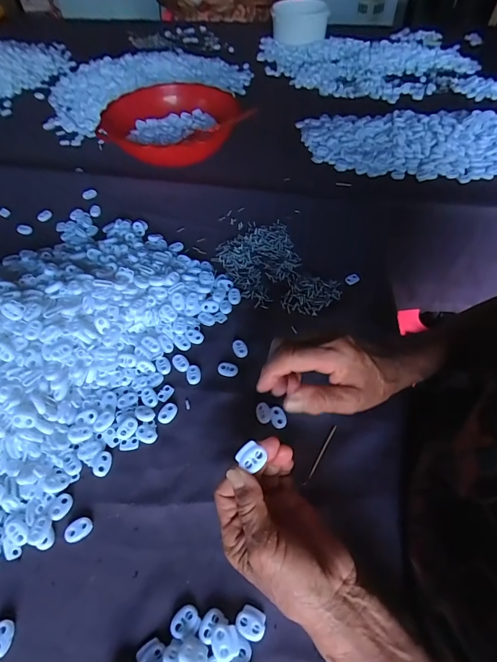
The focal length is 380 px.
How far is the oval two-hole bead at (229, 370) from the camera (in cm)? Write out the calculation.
Opposite edges: (217, 369), (238, 369)
Real size: about 2.3 cm
Apparent size = 238 - 217 = 21 px
Depth = focal length * real size / apparent size = 380 * 2.3 / 21 = 41.6 cm
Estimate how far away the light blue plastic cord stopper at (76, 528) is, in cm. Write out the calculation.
Opposite edges: (64, 539), (91, 520)
Real size: about 2.8 cm
Apparent size = sqrt((91 - 64)^2 + (539 - 520)^2) = 33 px
Depth = focal length * real size / apparent size = 380 * 2.8 / 33 = 32.2 cm
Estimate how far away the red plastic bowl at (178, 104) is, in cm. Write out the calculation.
Opposite edges: (99, 122), (239, 122)
Real size: about 25.3 cm
Apparent size = 239 - 99 = 140 px
Depth = focal length * real size / apparent size = 380 * 25.3 / 140 = 68.7 cm
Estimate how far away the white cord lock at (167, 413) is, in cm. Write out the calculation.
Opposite edges: (173, 403), (161, 423)
Real size: about 2.4 cm
Apparent size = sqrt((173 - 161)^2 + (423 - 403)^2) = 23 px
Depth = focal length * real size / apparent size = 380 * 2.4 / 23 = 39.7 cm
